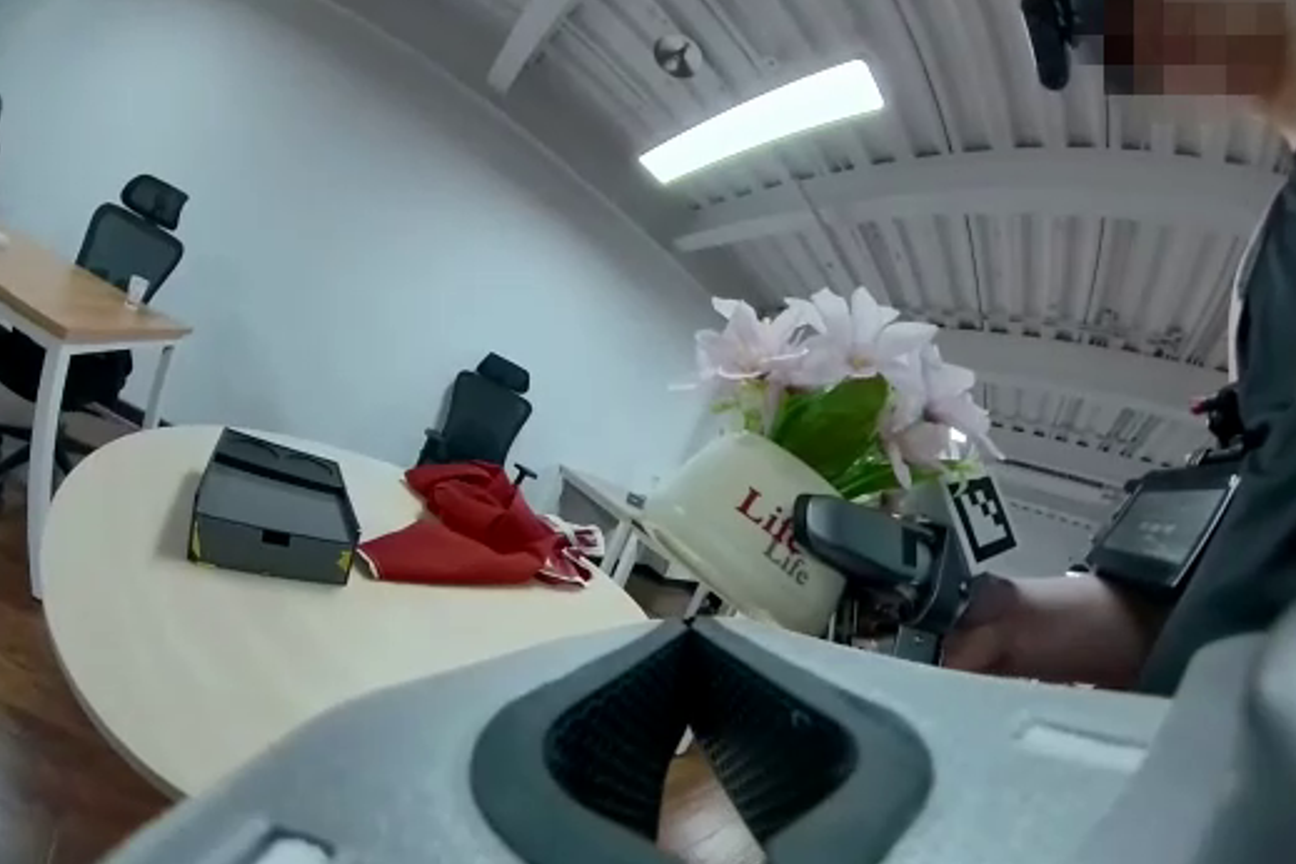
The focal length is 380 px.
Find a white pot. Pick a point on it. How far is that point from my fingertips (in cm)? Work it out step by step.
Where the fingertips would meet: at (714, 619), depth ≈ 11.0 cm
White pot: at (725, 518), depth ≈ 18.0 cm
Ahead = object depth - fingertip depth = 18.0 - 11.0 = 7.0 cm
Right of the fingertips ≈ 1.0 cm
Down from the fingertips ≈ -1.8 cm
Total distance = √(ahead² + right² + down²) = √(7.0² + 1.0² + (-1.8)²) = 7.3 cm
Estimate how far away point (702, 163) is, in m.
1.526
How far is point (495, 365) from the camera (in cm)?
220.5
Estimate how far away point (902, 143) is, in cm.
148.0
